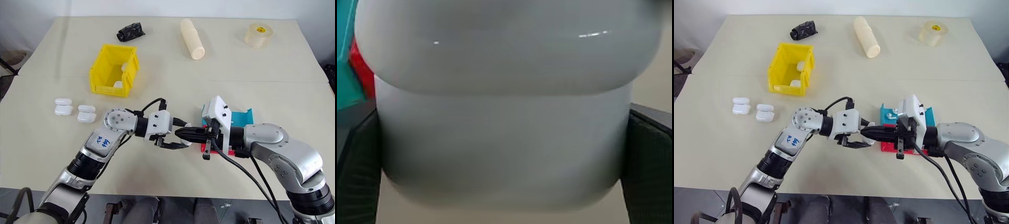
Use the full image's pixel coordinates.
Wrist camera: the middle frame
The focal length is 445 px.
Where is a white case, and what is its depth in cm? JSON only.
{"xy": [504, 86], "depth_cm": 7.7}
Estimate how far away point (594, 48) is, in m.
0.073
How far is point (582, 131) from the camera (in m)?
0.081
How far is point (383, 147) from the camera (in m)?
0.090
